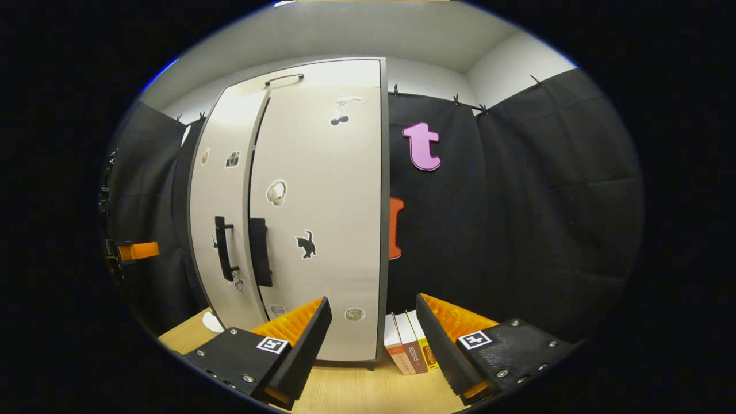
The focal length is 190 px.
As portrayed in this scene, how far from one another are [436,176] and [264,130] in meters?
0.83

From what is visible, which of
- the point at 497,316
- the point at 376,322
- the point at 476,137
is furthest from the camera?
the point at 476,137

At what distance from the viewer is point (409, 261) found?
868mm

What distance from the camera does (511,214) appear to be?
76.6cm

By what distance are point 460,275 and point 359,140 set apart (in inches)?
36.72

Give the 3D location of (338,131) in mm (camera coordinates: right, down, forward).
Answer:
(-59, -178, 327)

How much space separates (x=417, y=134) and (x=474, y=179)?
428 millimetres

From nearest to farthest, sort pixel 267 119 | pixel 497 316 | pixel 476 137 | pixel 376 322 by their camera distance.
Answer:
pixel 267 119 → pixel 376 322 → pixel 497 316 → pixel 476 137

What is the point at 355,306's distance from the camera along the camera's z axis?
0.35m

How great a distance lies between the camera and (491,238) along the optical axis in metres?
0.89

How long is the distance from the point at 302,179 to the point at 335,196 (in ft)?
0.23

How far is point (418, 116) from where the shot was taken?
913 millimetres

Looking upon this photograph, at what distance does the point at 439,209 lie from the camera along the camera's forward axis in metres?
0.89

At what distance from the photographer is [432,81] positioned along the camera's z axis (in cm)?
102.7

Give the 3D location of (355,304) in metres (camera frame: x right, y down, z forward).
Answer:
(-0.027, 0.224, 0.348)

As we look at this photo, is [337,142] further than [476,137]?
No

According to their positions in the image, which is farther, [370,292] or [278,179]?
[370,292]

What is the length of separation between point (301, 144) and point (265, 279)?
0.956ft

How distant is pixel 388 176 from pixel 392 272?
25.89 inches

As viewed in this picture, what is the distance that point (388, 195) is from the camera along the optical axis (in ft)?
1.17

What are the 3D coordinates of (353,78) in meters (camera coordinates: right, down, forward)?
(-0.037, -0.368, 0.338)

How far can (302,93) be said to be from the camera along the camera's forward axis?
1.024 ft
